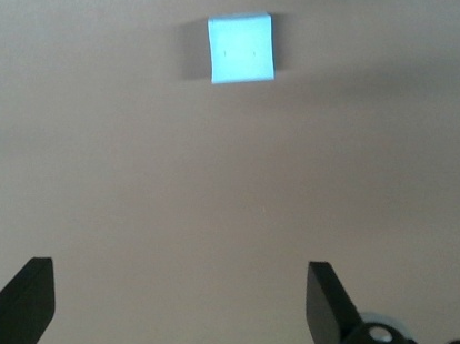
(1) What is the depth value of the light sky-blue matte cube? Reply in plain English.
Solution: It's about 405 mm away.
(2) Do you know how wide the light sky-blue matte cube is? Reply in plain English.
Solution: Approximately 57 mm.
